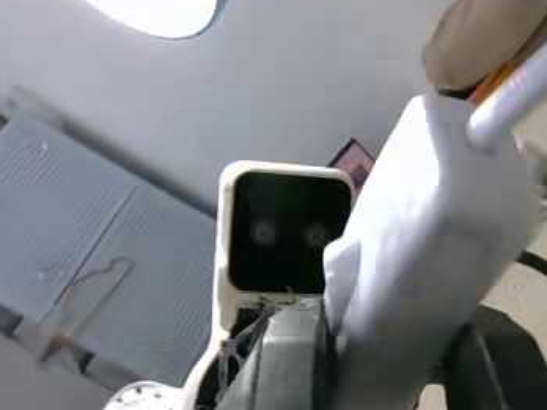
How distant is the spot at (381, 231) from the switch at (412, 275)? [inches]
0.3 in
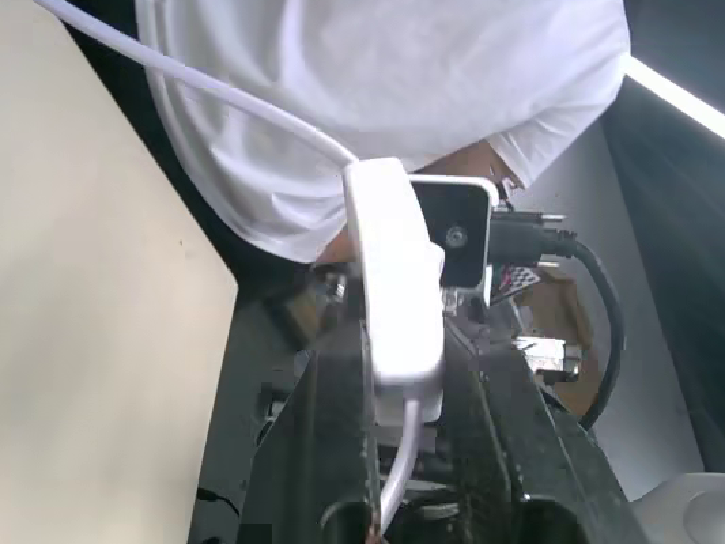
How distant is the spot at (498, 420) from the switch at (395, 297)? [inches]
1.3 in
